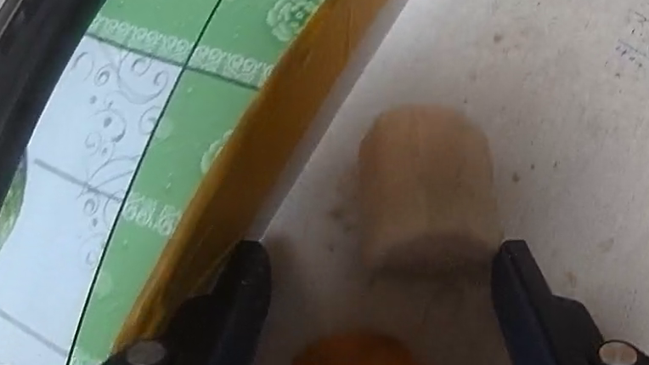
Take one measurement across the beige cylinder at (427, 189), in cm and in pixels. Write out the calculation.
Actual size ≈ 2.9 cm
Edge pixels: (360, 192), (493, 187)
Size in pixels = √((493 - 360)² + (192 - 187)²) = 133 px
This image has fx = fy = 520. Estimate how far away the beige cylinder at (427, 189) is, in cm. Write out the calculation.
Distance from the camera = focal length · actual size / size in pixels = 520 · 2.9 / 133 = 11.3 cm
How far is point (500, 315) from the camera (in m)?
0.11
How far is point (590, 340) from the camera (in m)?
0.08
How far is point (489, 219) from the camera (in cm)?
11.0
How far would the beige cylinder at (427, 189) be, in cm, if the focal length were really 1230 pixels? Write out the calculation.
Distance from the camera = focal length · actual size / size in pixels = 1230 · 2.9 / 133 = 26.8 cm
